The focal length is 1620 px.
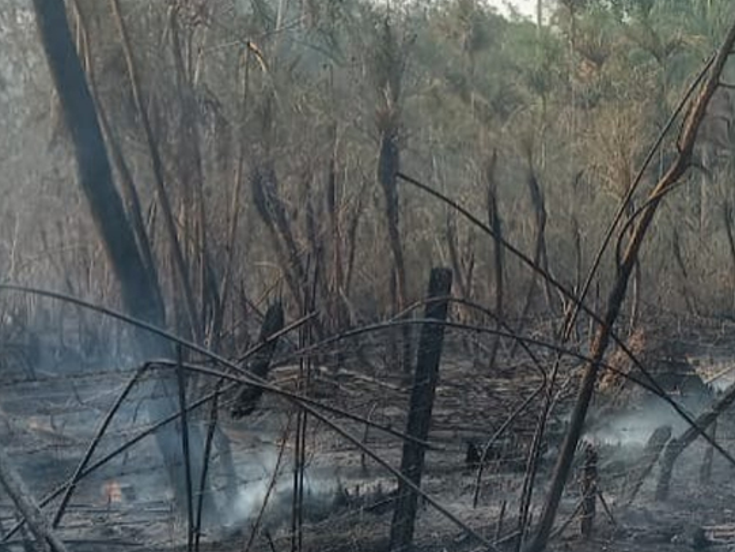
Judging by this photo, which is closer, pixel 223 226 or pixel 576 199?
pixel 223 226

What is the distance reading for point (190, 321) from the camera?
41.9 feet

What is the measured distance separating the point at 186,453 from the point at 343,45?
85.6 ft

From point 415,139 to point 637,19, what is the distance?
8.30m

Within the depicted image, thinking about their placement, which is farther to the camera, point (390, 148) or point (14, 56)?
point (14, 56)

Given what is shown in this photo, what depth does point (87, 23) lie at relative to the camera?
47.6 feet

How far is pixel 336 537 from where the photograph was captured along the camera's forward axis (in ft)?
27.6

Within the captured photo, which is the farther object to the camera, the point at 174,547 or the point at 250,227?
the point at 250,227

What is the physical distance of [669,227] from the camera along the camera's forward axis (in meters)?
23.0

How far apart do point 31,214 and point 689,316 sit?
826 cm

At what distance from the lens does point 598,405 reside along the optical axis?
41.6ft

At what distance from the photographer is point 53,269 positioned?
19.3 meters

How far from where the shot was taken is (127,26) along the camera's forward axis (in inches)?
528

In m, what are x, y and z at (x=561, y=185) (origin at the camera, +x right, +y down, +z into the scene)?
(3.18, -1.48, 26.40)

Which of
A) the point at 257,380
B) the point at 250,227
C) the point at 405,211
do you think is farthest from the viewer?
the point at 405,211

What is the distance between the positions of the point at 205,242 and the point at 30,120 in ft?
24.2

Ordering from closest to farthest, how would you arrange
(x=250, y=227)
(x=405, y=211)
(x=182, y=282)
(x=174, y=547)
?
(x=174, y=547) → (x=182, y=282) → (x=250, y=227) → (x=405, y=211)

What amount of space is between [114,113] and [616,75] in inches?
571

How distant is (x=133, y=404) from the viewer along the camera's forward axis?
40.3ft

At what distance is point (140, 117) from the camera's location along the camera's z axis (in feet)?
42.8

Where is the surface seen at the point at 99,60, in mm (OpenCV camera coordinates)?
(-2479, -2011, 15450)

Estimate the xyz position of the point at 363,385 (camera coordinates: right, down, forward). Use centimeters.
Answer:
(-2, 67, 1001)

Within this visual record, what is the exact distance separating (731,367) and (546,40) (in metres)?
23.0
